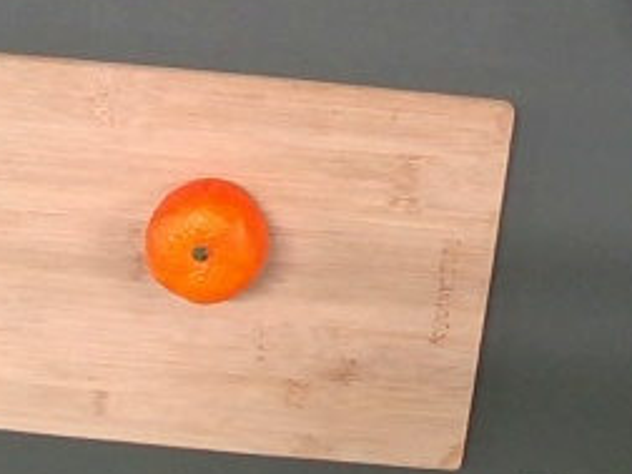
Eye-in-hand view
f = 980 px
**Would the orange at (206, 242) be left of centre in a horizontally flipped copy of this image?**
no

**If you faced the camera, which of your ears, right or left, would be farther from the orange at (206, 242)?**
left

